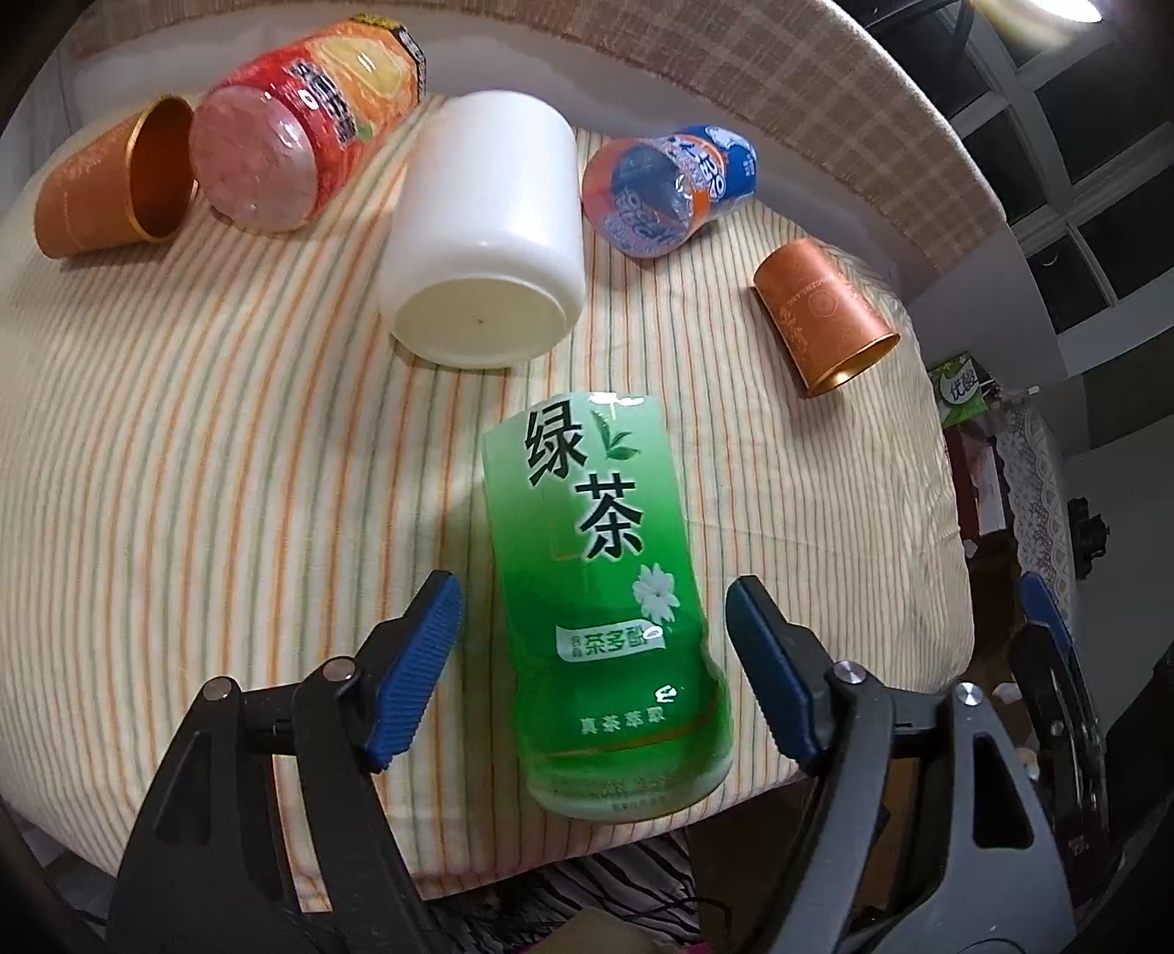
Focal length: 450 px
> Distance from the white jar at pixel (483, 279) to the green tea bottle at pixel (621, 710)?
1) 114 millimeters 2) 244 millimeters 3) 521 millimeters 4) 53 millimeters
1) 114 millimeters
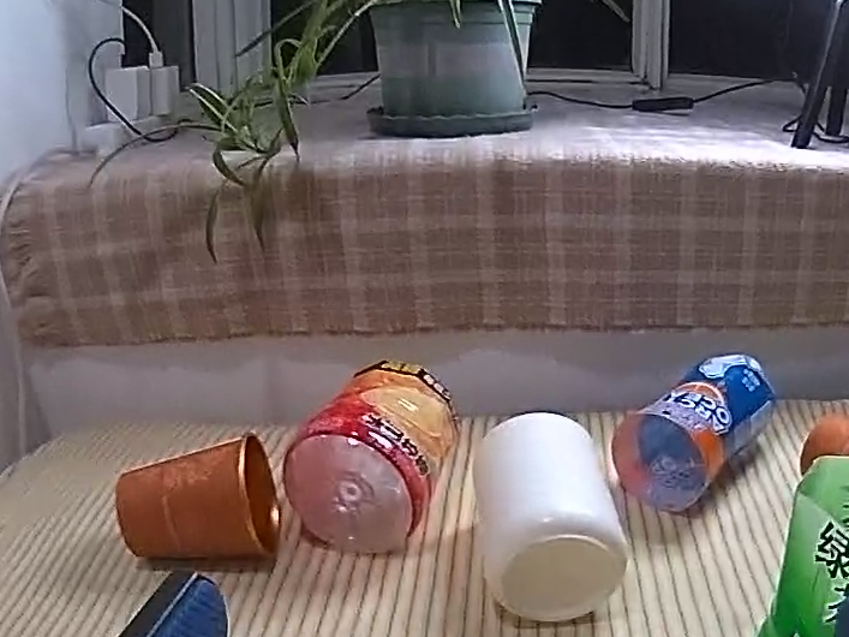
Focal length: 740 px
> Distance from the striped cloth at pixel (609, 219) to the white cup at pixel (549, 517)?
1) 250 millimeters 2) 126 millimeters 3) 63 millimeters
1) 250 millimeters
